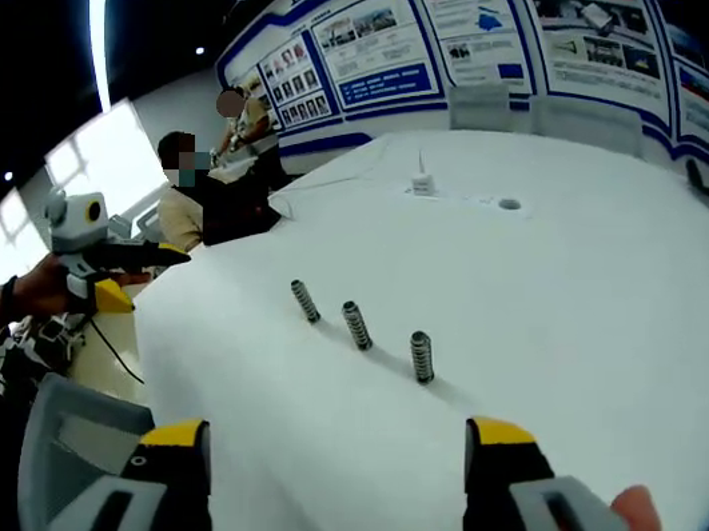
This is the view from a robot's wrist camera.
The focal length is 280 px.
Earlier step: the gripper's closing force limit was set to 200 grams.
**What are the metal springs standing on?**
The white table

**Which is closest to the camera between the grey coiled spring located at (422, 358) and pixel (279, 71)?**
The grey coiled spring located at (422, 358).

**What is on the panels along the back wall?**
Printed pictures and text

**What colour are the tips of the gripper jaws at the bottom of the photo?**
Yellow and black

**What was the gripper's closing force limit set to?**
The closing force limit was set to 200 grams.

